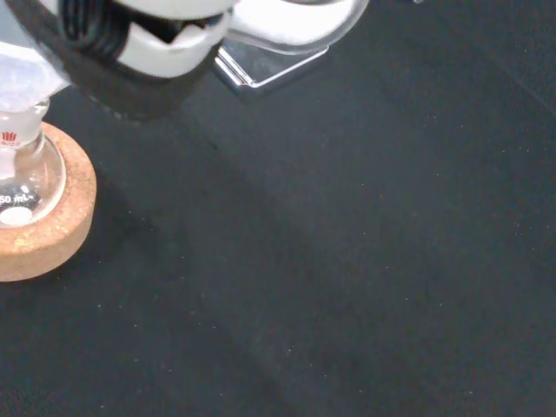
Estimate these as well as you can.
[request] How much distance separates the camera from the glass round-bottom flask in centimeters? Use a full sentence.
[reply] From the viewpoint of this photo, the glass round-bottom flask is 23 centimetres away.
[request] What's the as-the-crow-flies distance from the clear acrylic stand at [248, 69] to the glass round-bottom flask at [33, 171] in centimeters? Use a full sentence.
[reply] From the clear acrylic stand at [248, 69] to the glass round-bottom flask at [33, 171] it is 19 centimetres.
